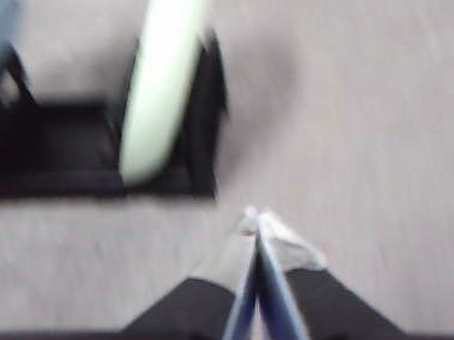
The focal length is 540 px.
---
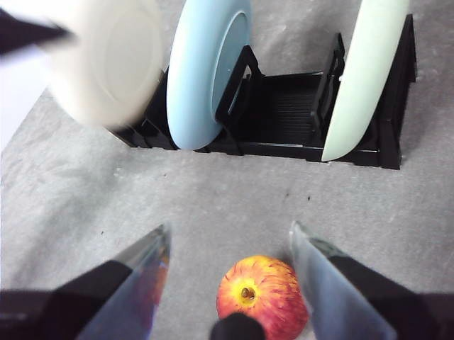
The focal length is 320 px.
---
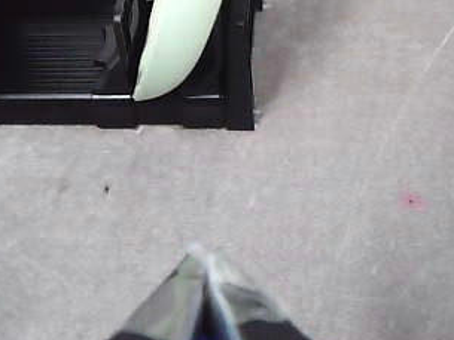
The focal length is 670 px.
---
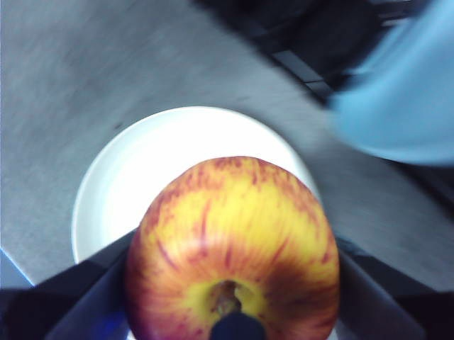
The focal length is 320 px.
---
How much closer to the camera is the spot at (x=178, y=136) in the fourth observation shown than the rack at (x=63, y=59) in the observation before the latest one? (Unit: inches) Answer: 5.0 inches
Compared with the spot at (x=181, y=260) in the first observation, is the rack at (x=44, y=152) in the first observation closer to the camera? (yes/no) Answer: no
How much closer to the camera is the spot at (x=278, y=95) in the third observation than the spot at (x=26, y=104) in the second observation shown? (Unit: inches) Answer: 16.2 inches
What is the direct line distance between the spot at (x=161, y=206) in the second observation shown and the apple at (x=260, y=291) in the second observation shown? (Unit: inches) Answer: about 8.8 inches
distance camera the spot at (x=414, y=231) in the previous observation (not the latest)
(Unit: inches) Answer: about 13.0 inches
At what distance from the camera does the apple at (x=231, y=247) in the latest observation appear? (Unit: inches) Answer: about 3.3 inches
